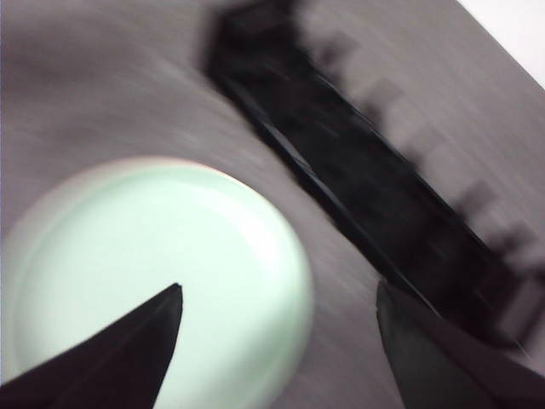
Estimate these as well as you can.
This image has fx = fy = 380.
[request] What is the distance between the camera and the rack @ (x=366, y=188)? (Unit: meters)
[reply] approximately 0.375 m
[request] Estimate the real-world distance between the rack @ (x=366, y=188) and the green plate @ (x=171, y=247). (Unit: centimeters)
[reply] approximately 19.1 cm
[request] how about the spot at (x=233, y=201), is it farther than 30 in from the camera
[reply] no
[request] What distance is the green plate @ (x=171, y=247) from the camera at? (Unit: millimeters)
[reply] approximately 314 mm
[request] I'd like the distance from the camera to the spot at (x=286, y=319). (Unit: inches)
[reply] approximately 12.6 in
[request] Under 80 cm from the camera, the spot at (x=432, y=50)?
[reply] yes
